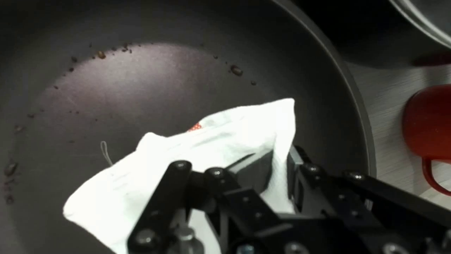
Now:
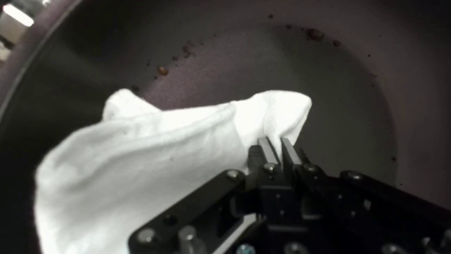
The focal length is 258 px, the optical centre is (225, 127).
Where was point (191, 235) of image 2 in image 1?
on the gripper
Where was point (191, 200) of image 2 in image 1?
on the gripper
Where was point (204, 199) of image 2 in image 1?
on the gripper
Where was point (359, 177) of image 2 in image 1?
on the gripper
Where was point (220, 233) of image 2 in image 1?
on the gripper
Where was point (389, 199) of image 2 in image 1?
on the gripper
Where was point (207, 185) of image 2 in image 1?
on the gripper
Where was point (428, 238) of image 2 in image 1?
on the gripper
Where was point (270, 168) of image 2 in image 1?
on the gripper
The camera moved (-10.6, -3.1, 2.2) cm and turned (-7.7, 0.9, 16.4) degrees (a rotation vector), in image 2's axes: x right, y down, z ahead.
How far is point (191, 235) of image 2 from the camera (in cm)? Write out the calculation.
Match in image 1: it moves with the camera, so can't triangulate
Estimated depth: about 8.8 cm
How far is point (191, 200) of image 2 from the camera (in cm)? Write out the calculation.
Match in image 1: it moves with the camera, so can't triangulate
Estimated depth: about 10.4 cm
